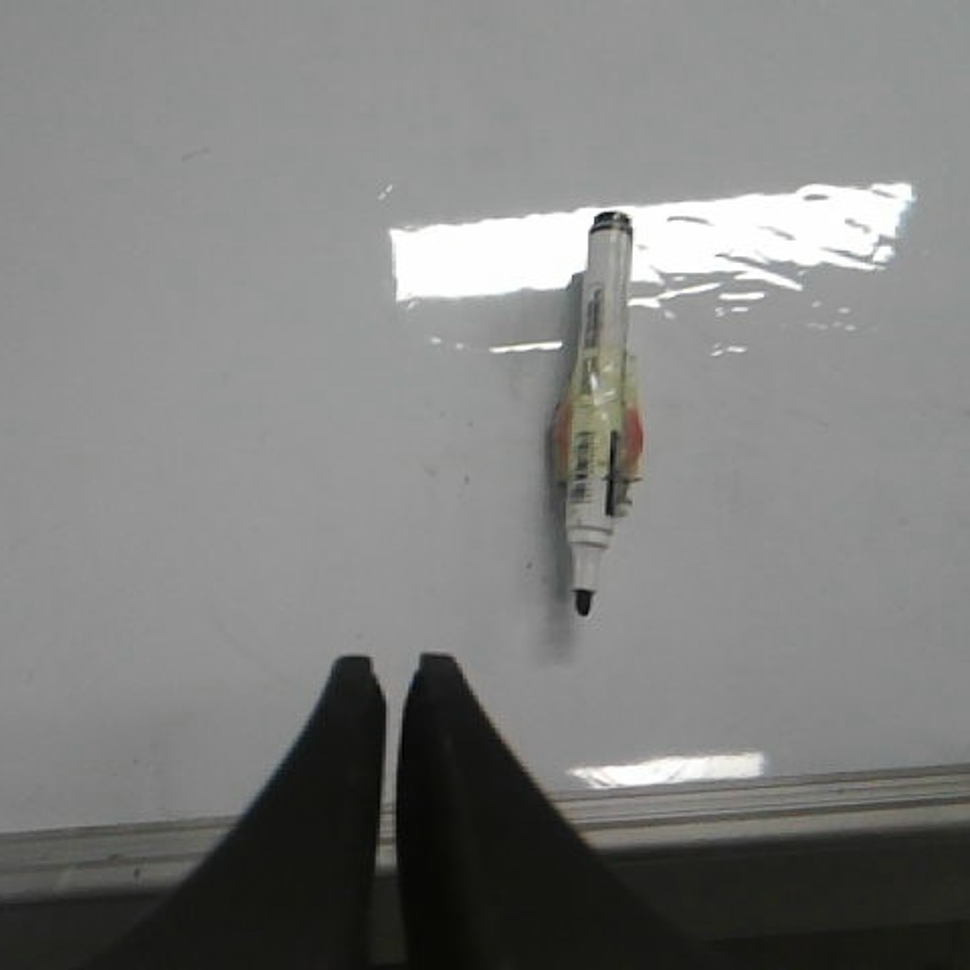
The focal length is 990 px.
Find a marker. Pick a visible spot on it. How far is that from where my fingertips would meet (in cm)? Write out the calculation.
Where the fingertips would meet: pixel (389, 728), depth ≈ 11.6 cm
Marker: pixel (597, 429), depth ≈ 31.1 cm
Ahead = object depth - fingertip depth = 31.1 - 11.6 = 19.5 cm
Right of the fingertips ≈ 6.4 cm
Down from the fingertips ≈ -3.8 cm
Distance = √(ahead² + right² + down²) = √(19.5² + 6.4² + (-3.8)²) = 20.9 cm
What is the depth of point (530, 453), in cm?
33.5
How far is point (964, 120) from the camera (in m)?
0.377
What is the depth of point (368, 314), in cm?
34.9
